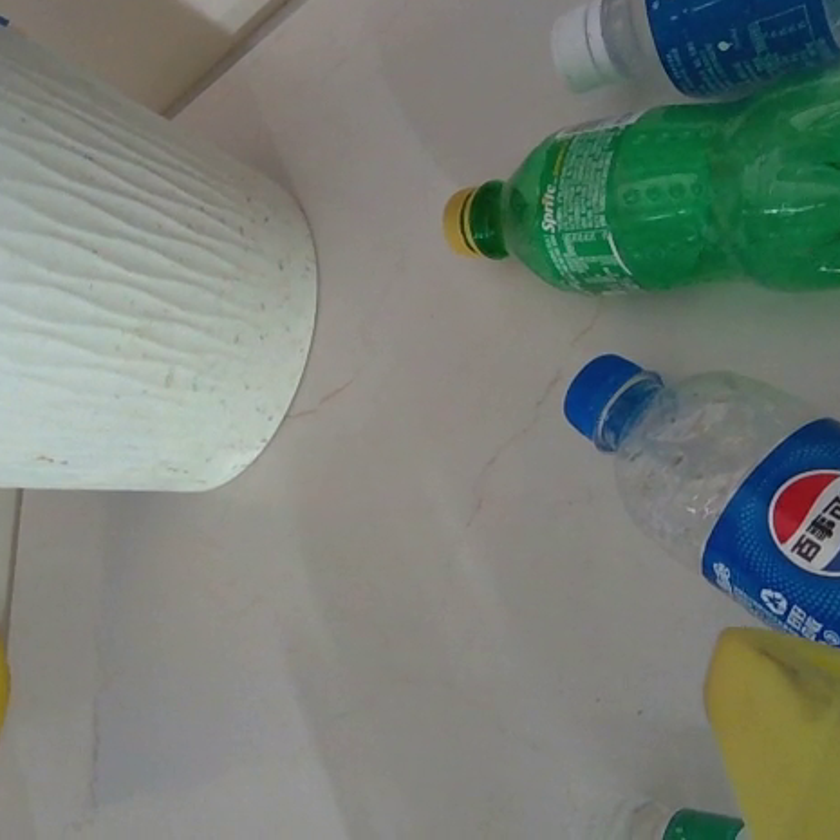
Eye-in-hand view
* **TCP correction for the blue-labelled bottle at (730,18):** 113 millimeters right, 81 millimeters up
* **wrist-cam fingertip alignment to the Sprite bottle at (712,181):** 101 millimeters right, 39 millimeters up
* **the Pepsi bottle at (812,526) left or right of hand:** right
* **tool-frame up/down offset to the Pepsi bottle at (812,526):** 31 millimeters down
